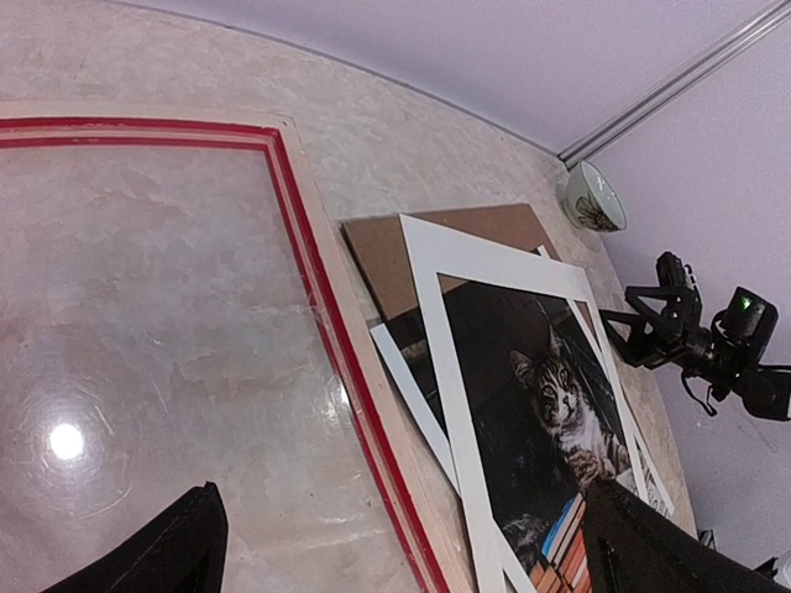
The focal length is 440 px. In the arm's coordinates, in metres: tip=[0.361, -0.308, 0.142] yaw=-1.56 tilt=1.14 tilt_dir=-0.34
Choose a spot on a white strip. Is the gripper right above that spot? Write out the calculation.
White strip: pixel (402, 376)
Going straight down, the gripper lands at: (236, 521)
Offset right in the image: about 0.096 m
Offset up in the image: about 0.100 m
Image right, in the arm's axes = (cos(yaw), sin(yaw)) = (cos(-1.56), sin(-1.56)) = (0.011, -1.000)
Image up, in the arm's axes = (-sin(yaw), cos(yaw)) = (1.000, 0.011)
Move = offset right * image right + offset up * image up = 0.096 * (0.011, -1.000) + 0.100 * (1.000, 0.011) = (0.101, -0.095) m
Target = tip + move = (0.361, -0.308) + (0.101, -0.095) = (0.462, -0.403) m
Distance to move = sqrt(0.101^2 + (-0.095)^2) = 0.139 m
Lined up (within 0.02 m)? 0.139 >= 0.02, so no
